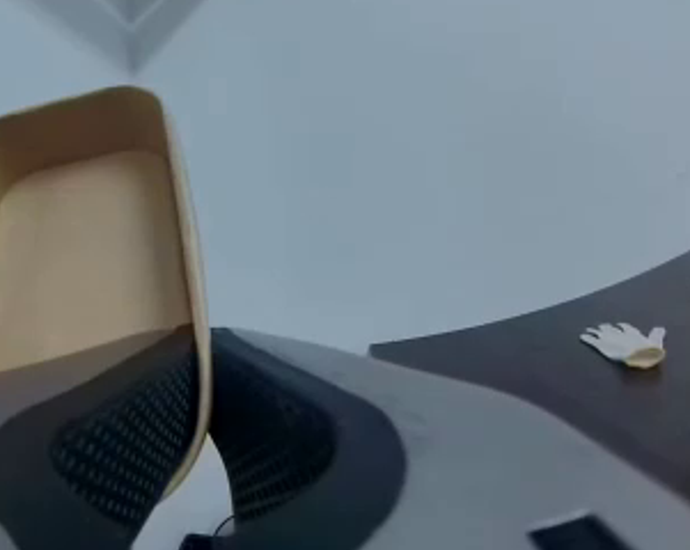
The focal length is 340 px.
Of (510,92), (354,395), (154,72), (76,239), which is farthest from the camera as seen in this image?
(510,92)

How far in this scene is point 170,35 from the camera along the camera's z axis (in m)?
0.808

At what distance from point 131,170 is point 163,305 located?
0.065m

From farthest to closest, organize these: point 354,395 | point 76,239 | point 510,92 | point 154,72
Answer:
point 510,92
point 154,72
point 76,239
point 354,395

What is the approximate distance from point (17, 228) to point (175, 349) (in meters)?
0.106

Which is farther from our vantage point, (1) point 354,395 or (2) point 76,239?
(2) point 76,239

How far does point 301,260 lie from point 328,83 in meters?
0.506

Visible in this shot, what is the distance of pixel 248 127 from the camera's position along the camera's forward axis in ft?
2.942

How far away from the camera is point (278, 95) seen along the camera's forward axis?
893 mm

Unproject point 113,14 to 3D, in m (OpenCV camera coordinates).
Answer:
(-0.646, -0.763, 0.670)

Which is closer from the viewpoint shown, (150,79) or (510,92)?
(150,79)

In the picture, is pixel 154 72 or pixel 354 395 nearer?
pixel 354 395

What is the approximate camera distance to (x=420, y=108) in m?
0.957

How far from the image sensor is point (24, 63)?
359 mm

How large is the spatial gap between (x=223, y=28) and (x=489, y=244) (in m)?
1.010

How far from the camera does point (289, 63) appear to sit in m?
0.881

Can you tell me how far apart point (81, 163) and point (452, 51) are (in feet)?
3.645

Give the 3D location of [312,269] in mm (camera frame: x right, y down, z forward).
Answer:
(-86, -14, 991)

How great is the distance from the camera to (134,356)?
0.270 feet

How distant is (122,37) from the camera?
29.08 inches

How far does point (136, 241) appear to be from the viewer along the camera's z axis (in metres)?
0.128

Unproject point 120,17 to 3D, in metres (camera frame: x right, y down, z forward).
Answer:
(-0.654, -0.790, 0.713)

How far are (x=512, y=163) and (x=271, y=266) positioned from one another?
0.745m
